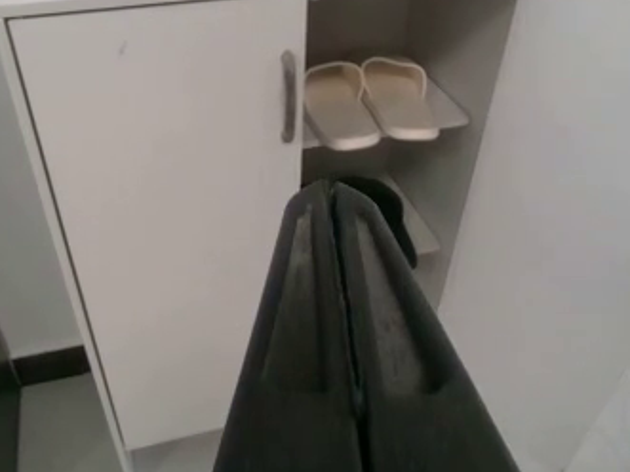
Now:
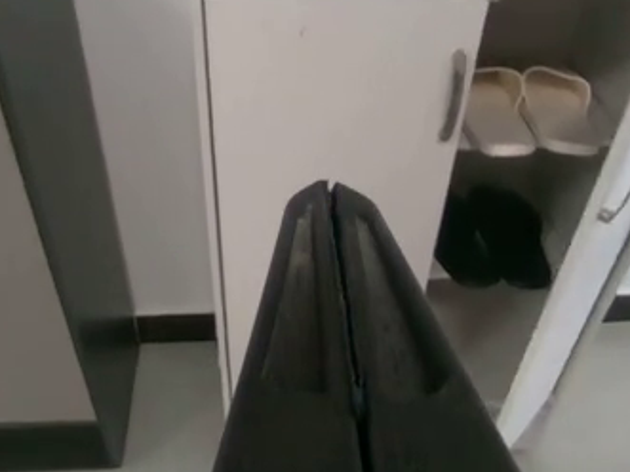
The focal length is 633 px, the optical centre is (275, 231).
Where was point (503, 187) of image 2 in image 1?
[365, 177]
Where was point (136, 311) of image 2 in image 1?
[10, 353]
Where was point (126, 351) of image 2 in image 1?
[4, 398]
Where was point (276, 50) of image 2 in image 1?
[96, 69]
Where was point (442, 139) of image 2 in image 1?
[285, 140]
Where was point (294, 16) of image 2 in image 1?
[108, 32]
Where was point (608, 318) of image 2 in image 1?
hidden
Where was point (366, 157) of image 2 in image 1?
[212, 167]
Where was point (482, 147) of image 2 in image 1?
[329, 143]
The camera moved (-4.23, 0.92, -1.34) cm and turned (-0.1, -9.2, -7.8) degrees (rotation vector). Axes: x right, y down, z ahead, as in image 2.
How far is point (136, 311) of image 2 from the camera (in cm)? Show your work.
Same point in image 1: (10, 353)
Lens distortion: small
Corrected for the turn = (10, 353) rotated by (0.1, 9.2, 7.8) degrees = (110, 317)
Parallax in x = 110 - 136 = -26 px
Pixels from centre = 110 - 275 = -165 px
Depth = (focal length * move right - pixels from centre * move ahead) / parallax = (633 * (-4.23) - (-165) * (-1.34)) / (-26) = (-2677.59 - 221.1) / (-26) = -2898.69 / (-26) = 111.5 cm
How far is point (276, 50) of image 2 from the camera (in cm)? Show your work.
Same point in image 1: (96, 69)
Lens distortion: small
Corrected for the turn = (96, 69) rotated by (0.1, 9.2, 7.8) degrees = (224, 57)
Parallax in x = 224 - 276 = -52 px
Pixels from centre = 224 - 275 = -51 px
Depth = (focal length * move right - pixels from centre * move ahead) / parallax = (633 * (-4.23) - (-51) * (-1.34)) / (-52) = (-2677.59 - 68.34) / (-52) = -2745.93 / (-52) = 52.8 cm
